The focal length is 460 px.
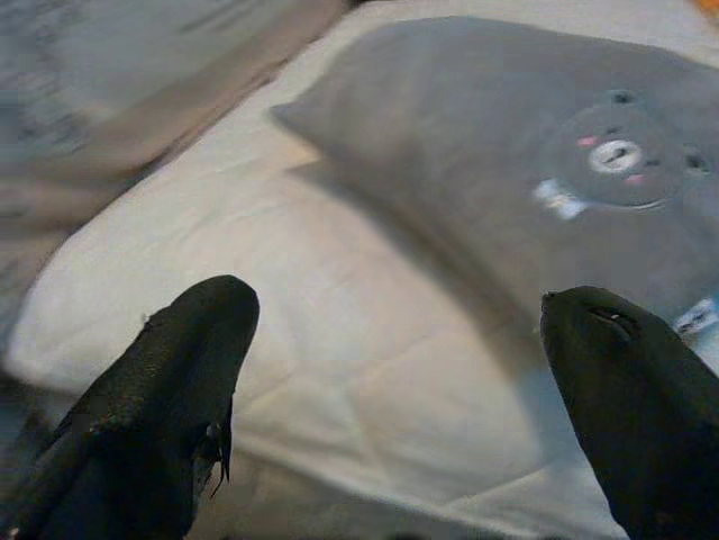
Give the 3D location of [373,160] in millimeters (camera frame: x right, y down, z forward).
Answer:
(10, -89, 374)

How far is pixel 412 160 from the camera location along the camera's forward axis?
0.33m

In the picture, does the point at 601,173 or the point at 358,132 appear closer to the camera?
the point at 601,173

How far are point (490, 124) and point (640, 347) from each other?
24.8 cm

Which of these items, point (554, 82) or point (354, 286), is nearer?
point (554, 82)

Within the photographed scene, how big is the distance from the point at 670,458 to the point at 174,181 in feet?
1.95

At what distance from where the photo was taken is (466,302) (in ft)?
1.19

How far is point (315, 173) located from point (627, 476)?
483mm

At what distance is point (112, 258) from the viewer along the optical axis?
475mm

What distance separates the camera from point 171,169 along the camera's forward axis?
0.60 metres

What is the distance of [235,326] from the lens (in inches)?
3.50

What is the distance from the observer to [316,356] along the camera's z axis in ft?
1.18

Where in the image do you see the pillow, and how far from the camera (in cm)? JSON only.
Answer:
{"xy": [506, 147], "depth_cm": 28.1}

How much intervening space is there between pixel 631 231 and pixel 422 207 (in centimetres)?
14.2

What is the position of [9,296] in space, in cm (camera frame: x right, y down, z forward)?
(-34.5, 2.6, 44.1)

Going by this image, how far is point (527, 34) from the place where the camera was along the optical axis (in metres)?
0.35

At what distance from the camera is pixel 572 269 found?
24.0 centimetres

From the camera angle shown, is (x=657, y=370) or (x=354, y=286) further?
(x=354, y=286)
